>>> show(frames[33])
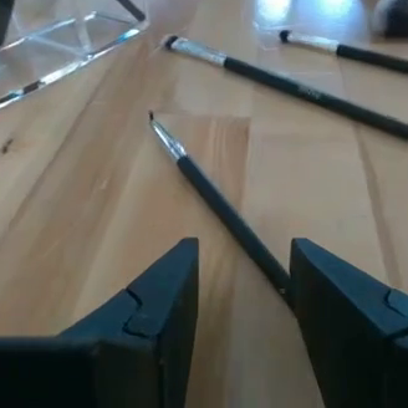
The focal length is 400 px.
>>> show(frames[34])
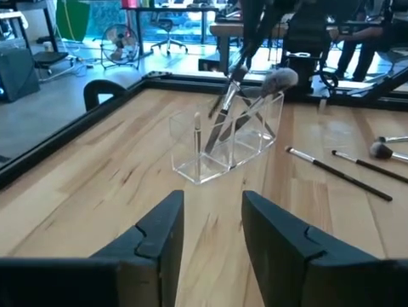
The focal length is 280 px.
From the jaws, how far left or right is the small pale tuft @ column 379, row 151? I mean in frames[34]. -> Right: 26.8 cm
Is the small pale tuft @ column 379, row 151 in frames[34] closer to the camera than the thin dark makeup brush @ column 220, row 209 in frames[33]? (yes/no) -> No
